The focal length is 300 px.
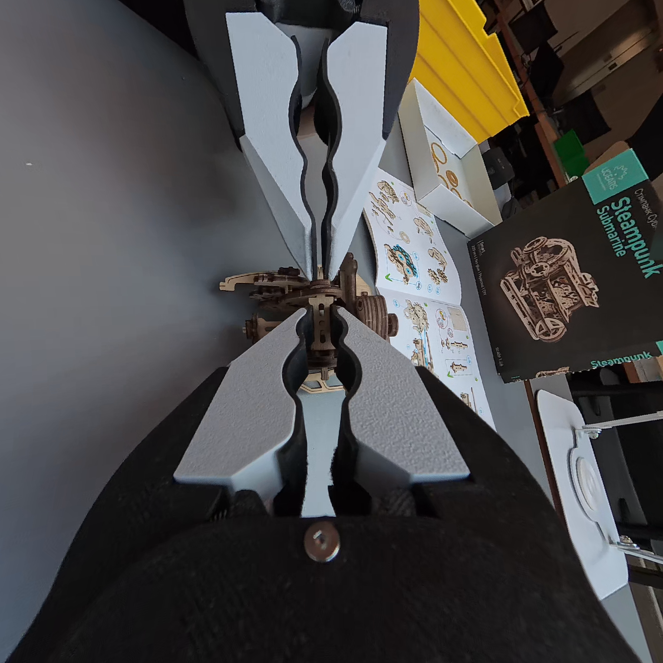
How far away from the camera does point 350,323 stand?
117 millimetres

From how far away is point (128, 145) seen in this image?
163 millimetres

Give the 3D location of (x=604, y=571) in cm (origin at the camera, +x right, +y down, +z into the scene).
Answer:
(31.6, 28.0, 35.0)

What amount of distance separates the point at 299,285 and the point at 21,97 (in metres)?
0.15

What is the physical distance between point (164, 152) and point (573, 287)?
1.226ft

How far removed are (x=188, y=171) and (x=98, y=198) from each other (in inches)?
2.20

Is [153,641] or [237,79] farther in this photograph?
[237,79]

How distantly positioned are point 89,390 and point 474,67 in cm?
53.6

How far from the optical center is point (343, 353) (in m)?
0.10

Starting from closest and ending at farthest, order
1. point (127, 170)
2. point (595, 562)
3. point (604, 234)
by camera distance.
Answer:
point (127, 170), point (604, 234), point (595, 562)

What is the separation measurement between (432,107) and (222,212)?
41.3 centimetres

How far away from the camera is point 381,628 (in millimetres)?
41

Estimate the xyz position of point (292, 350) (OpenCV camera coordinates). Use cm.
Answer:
(-1.4, 0.7, 10.1)

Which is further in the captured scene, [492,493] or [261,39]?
[261,39]

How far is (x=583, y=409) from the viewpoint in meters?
1.13

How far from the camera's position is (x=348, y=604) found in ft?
0.14

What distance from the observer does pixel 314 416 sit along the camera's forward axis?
18.2 centimetres

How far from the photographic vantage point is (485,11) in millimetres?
3177

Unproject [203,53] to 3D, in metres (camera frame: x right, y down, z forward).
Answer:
(-0.048, -0.103, 0.111)

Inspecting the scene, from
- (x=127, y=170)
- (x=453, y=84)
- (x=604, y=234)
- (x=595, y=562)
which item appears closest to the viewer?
(x=127, y=170)

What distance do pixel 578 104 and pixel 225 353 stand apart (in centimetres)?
376.9

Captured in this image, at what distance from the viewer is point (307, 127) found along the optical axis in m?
0.18

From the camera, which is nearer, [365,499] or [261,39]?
[261,39]
